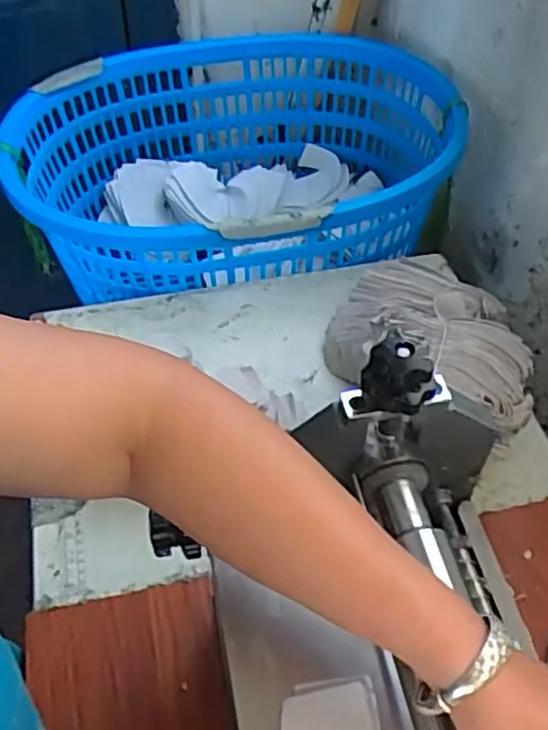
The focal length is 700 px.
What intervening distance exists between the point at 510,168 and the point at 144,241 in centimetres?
55.8

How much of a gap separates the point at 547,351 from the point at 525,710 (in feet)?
2.48

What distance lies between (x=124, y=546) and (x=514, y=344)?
44.1cm

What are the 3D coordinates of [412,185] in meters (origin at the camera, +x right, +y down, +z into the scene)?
(0.177, -0.229, 0.877)

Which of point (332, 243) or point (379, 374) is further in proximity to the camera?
point (332, 243)

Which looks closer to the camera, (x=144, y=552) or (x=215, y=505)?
(x=215, y=505)

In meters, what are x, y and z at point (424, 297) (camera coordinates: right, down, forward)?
(0.177, -0.080, 0.813)

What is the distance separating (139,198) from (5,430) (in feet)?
3.16

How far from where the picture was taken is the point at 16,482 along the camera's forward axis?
1.141 ft

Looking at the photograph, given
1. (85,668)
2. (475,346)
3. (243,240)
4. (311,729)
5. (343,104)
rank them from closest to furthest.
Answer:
1. (311,729)
2. (85,668)
3. (475,346)
4. (243,240)
5. (343,104)

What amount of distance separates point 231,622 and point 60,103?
0.94 metres

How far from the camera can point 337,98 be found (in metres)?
1.23

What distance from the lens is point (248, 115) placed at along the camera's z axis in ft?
4.17

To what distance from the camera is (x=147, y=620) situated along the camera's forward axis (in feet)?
2.12

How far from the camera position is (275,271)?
0.94 metres

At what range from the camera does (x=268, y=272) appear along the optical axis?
0.94 meters

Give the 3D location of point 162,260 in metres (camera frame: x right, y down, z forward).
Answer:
(-0.141, -0.133, 0.885)

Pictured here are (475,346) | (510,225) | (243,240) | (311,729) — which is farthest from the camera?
(510,225)

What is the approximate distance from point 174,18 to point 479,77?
2.040 ft

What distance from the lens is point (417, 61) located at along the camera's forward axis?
108.5cm

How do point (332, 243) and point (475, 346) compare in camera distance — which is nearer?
point (475, 346)

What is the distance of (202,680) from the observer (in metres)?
0.61

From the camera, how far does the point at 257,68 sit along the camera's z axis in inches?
48.22
